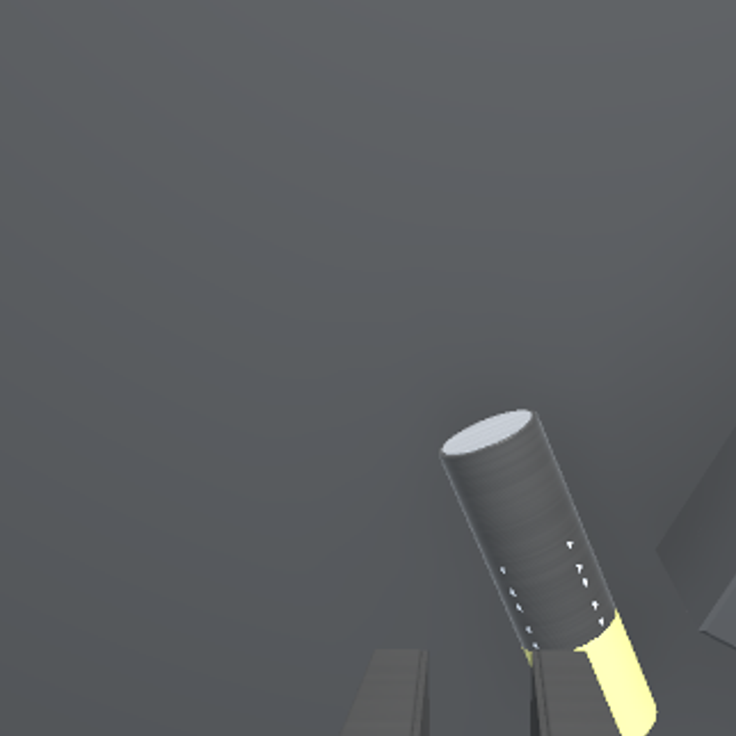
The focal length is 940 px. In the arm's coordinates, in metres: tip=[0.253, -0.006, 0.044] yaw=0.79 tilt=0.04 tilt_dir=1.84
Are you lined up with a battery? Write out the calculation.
Battery: pixel (545, 556)
Where the gripper would land: (471, 493)
Gap right in the picture: about 0.014 m
Gap up in the picture: about -0.011 m
Picture right, in the arm's axes = (cos(yaw), sin(yaw)) = (cos(0.79), sin(0.79)) = (0.704, 0.710)
Picture up, in the arm's axes = (-sin(yaw), cos(yaw)) = (-0.710, 0.704)
Move = gap right * picture right + gap up * picture up = 0.014 * (0.704, 0.710) + (-0.011) * (-0.710, 0.704) = (0.018, 0.002) m
New position = tip + move = (0.253, -0.006) + (0.018, 0.002) = (0.271, -0.004) m
Length of the move = sqrt(0.018^2 + 0.002^2) = 0.018 m
Lined up (within 0.02 m)? 0.018 < 0.02, so yes
